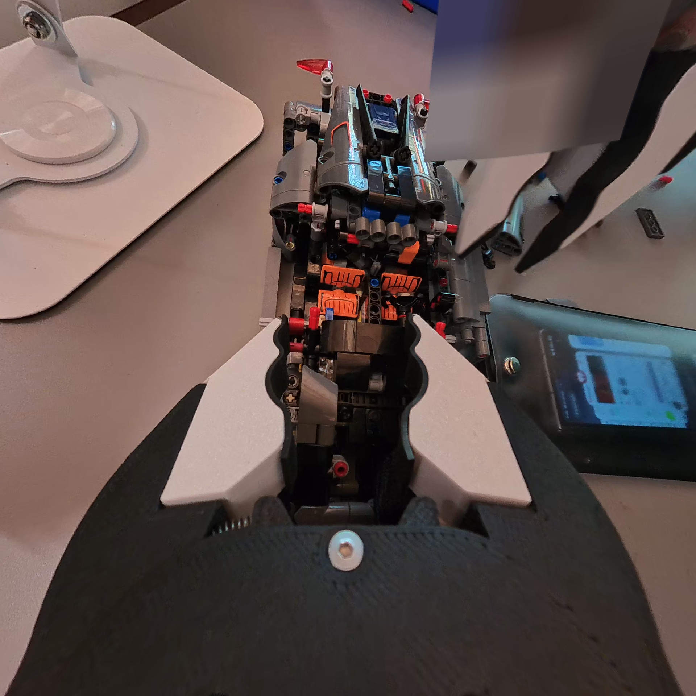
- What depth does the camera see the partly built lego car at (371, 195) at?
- 0.138 metres
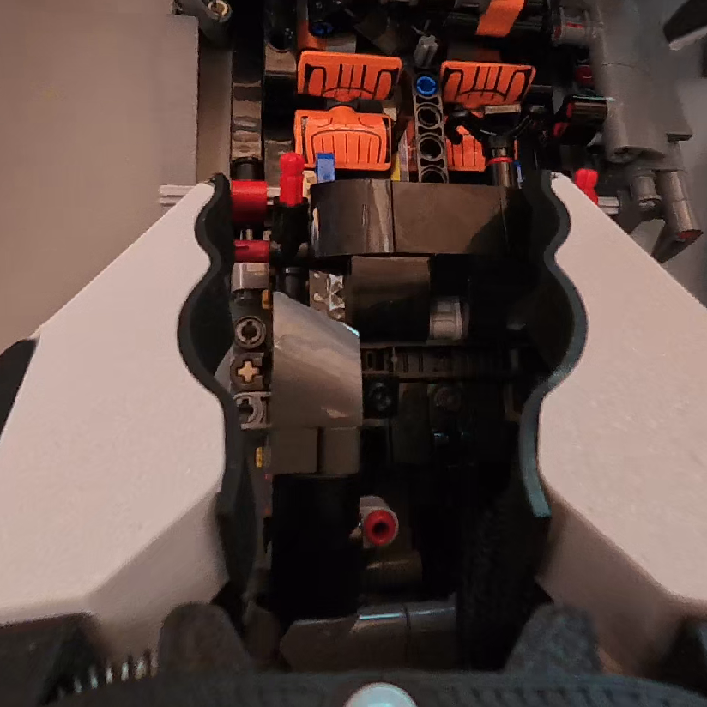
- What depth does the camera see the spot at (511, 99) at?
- 0.158 metres
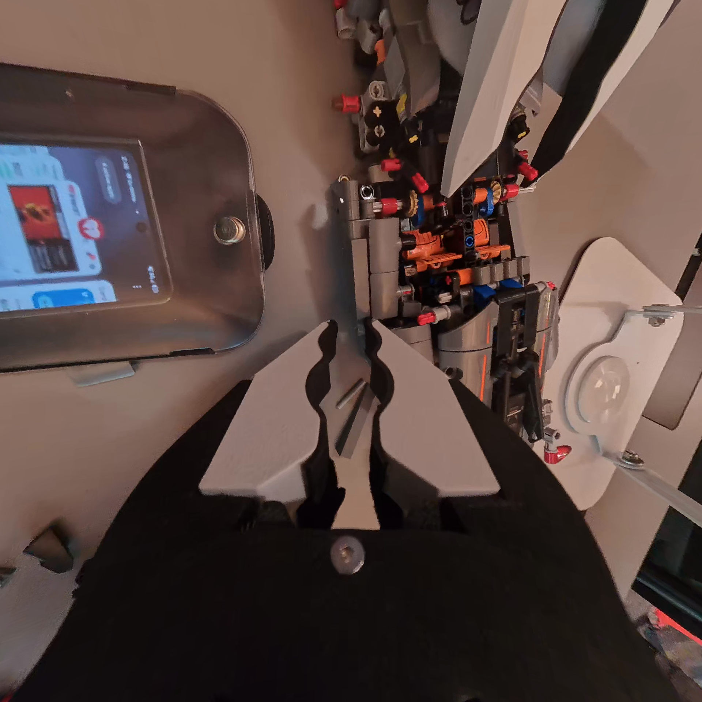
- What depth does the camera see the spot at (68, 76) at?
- 0.112 metres
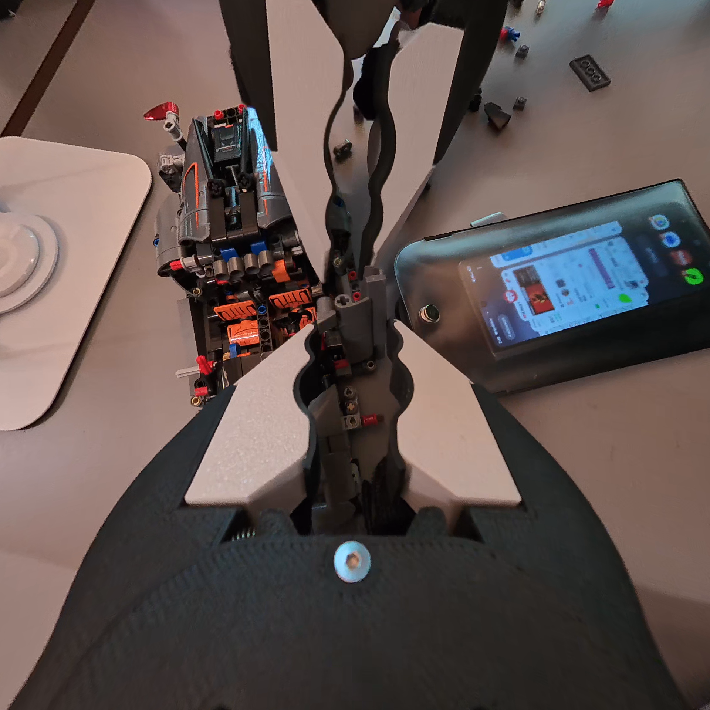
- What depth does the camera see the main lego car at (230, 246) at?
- 0.155 metres
